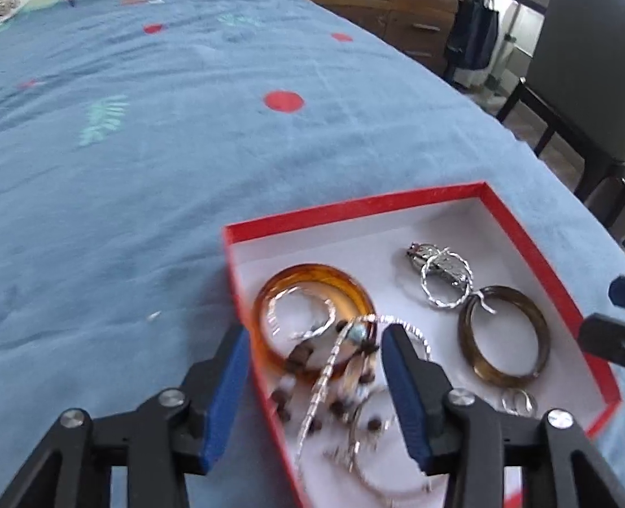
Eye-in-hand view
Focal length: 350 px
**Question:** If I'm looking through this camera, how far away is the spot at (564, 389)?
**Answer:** about 0.184 m

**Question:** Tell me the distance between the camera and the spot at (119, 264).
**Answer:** about 0.203 m

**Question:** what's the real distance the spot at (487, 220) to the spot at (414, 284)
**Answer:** about 0.086 m

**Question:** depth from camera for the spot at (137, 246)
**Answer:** about 0.214 m

